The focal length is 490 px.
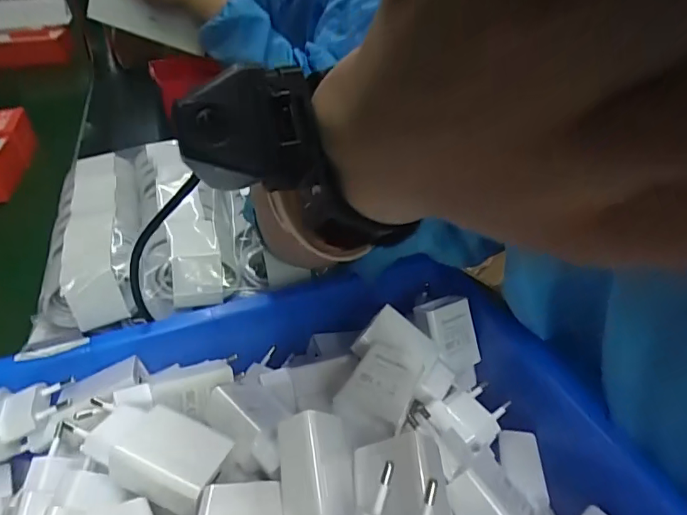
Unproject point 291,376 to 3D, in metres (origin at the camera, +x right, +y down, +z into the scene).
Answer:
(-0.032, 0.074, 0.303)

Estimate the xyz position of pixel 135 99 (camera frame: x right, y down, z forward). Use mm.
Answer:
(-353, -267, 828)

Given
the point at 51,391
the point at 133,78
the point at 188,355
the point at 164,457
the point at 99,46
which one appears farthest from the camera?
the point at 99,46

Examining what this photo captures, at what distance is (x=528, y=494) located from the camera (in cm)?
26.7

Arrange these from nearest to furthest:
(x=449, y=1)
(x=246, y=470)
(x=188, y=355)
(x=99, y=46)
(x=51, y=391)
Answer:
(x=449, y=1)
(x=246, y=470)
(x=51, y=391)
(x=188, y=355)
(x=99, y=46)

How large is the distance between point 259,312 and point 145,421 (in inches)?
4.29

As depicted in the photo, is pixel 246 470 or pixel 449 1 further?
pixel 246 470

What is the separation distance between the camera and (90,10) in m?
0.677

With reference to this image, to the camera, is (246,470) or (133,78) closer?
(246,470)

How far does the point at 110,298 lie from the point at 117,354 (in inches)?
2.27

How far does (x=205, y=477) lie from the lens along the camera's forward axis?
22.0cm

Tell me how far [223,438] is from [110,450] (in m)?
0.051

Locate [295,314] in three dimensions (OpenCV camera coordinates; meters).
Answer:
(-0.034, 0.040, 0.345)

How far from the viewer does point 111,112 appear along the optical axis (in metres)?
0.832

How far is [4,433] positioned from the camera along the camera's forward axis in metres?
0.260

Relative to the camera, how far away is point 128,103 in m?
0.826

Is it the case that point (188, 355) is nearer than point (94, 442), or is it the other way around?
point (94, 442)

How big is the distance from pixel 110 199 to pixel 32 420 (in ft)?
0.681

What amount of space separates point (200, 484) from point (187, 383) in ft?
0.236

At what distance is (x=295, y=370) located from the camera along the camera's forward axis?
304mm

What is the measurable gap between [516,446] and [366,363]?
109 millimetres

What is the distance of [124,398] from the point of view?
258mm

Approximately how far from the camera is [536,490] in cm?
27.0
